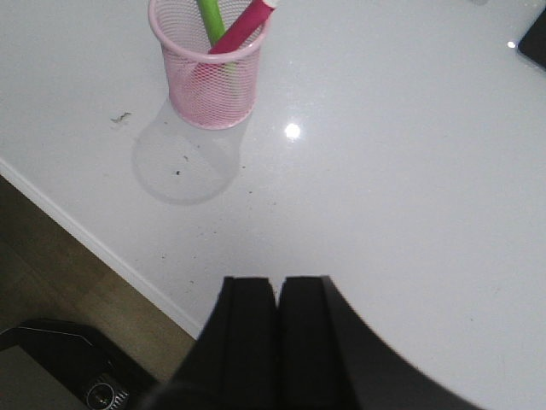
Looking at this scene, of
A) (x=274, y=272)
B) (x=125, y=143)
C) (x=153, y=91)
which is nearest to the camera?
(x=274, y=272)

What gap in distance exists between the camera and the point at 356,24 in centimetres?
46.5

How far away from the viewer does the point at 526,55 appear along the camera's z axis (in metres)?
0.471

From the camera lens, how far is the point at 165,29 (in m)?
0.330

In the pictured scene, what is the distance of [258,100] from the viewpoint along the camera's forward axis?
16.16 inches

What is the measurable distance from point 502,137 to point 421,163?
96 millimetres

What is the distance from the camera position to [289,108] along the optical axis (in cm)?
41.1

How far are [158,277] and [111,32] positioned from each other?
253 millimetres

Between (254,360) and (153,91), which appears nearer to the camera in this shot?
(254,360)

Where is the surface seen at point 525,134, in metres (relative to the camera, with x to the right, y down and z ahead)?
(0.260, -0.061, 0.430)

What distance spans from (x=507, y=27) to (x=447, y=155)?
0.658 ft

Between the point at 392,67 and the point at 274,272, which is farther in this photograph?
the point at 392,67

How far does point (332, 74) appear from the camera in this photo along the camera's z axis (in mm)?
434

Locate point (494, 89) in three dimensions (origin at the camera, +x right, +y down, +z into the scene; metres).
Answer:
(0.238, -0.112, 0.449)

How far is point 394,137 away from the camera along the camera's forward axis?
412 millimetres

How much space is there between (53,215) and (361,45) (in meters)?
0.344

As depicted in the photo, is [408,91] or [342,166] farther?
[408,91]

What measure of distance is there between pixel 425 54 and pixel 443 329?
11.29 inches

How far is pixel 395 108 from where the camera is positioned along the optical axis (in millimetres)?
426

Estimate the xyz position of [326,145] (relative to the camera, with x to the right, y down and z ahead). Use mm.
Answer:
(53, -47, 399)

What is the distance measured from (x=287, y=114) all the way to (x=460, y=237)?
0.639 ft

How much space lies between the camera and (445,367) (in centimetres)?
33.2

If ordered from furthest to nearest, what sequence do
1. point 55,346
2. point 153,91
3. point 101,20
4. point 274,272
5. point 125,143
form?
point 55,346 → point 101,20 → point 153,91 → point 125,143 → point 274,272
